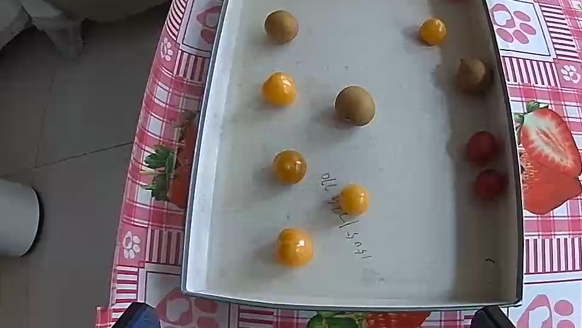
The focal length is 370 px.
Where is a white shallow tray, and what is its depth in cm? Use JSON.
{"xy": [428, 245], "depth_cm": 23.3}
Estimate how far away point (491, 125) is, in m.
0.24
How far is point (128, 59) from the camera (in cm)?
102.9
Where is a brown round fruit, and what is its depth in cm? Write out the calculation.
Location: (354, 105)
Endpoints: (336, 97), (375, 113)
Apparent size = √((375 - 336)² + (113 - 97)²) = 42 px
Real size ≈ 2.8 cm
Depth = focal length × real size / apparent size = 370 × 2.8 / 42 = 24.7 cm
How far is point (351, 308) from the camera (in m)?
0.20
